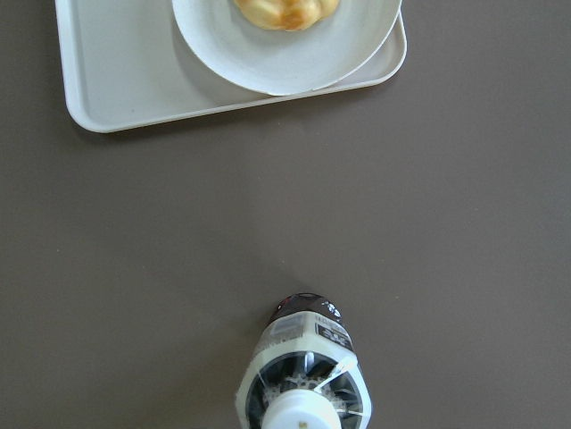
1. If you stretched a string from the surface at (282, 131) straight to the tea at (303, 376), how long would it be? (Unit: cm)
24.1
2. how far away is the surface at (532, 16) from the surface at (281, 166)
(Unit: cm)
26.0
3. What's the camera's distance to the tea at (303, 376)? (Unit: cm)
17.6
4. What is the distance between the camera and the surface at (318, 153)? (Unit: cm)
36.7
